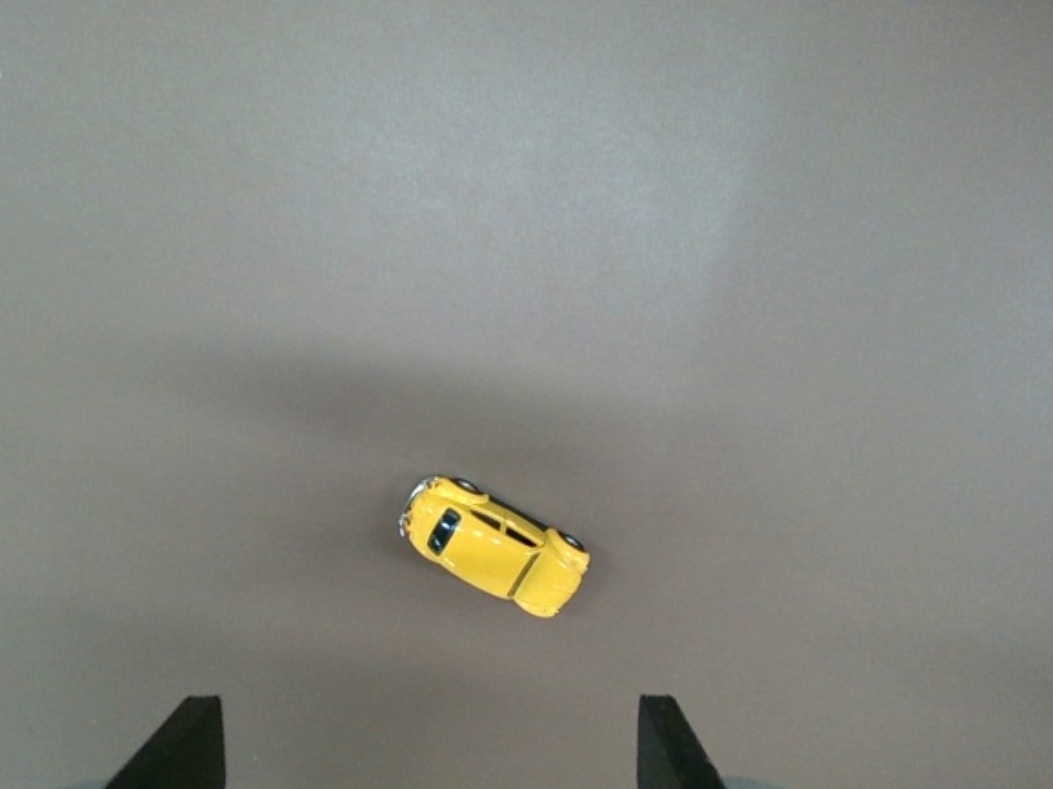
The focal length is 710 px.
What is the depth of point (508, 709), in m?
0.44
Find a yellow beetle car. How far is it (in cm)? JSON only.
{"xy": [504, 553], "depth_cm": 37.8}
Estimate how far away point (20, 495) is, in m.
0.41
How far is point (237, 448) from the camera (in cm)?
40.0
